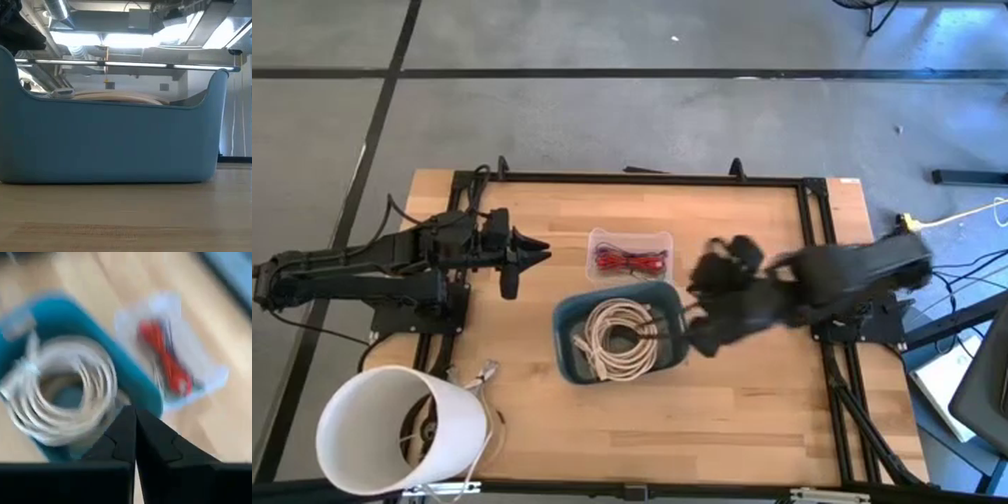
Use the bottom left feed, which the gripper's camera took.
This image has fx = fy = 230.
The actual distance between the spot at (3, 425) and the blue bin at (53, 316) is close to 21.6 centimetres.
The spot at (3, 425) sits 39.7 centimetres from the camera.
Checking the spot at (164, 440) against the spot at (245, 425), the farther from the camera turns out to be the spot at (245, 425).
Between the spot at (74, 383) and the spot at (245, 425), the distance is 33.8 centimetres.
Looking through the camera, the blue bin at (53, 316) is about 38.9 centimetres away.
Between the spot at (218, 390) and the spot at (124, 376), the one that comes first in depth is the spot at (124, 376).
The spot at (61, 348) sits 36.0 centimetres from the camera.
